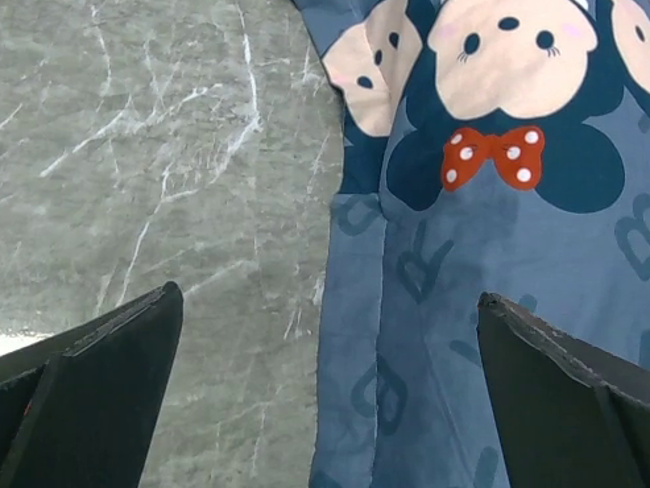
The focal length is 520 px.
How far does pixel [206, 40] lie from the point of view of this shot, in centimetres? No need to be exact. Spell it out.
Forty-seven centimetres.
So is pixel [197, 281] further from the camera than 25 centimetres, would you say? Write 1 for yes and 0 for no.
1
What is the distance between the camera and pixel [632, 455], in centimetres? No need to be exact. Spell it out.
Seven centimetres.
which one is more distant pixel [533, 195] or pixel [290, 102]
Pixel [290, 102].
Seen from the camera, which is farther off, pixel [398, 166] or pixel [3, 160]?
Pixel [398, 166].
